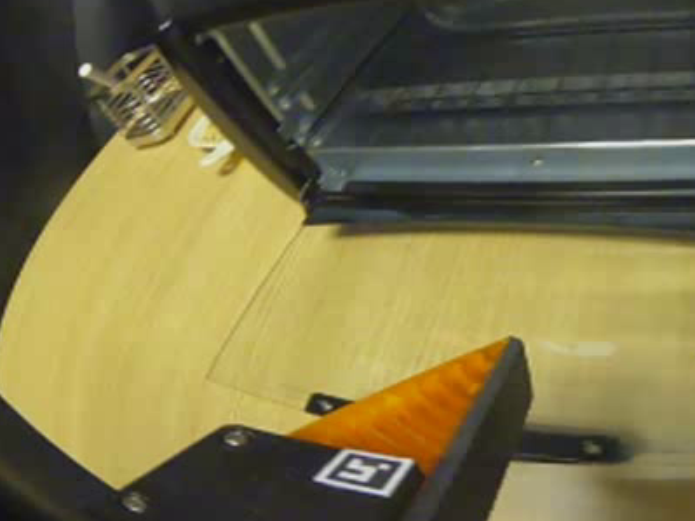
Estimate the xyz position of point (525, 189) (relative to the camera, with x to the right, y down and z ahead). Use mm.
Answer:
(102, -47, 314)

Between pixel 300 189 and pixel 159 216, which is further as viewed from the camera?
pixel 159 216

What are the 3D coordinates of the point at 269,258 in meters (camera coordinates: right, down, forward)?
(-0.068, 0.001, 0.487)

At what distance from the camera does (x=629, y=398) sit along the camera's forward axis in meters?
0.256

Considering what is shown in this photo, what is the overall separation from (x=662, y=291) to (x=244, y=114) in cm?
28.7

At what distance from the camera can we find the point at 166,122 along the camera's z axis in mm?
758

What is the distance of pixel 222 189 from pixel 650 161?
44.0 centimetres

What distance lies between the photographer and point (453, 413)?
0.388ft

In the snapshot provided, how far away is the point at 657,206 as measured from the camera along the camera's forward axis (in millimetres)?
266

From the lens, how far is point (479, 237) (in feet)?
1.213

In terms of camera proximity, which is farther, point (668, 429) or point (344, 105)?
point (344, 105)

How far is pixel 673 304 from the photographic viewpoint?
26.6 cm

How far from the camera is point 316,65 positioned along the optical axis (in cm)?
38.8

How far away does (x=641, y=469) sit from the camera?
0.762ft

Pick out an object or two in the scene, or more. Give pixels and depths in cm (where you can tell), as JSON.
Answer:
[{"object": "black toaster oven", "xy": [565, 70]}, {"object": "dark door handle", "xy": [547, 446], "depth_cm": 25.6}, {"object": "wooden tabletop", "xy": [600, 300], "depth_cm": 29.5}, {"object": "small wire basket", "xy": [140, 96]}]

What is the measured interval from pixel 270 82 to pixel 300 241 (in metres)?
0.156

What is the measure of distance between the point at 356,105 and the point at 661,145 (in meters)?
0.238

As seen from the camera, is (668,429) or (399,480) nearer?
(399,480)
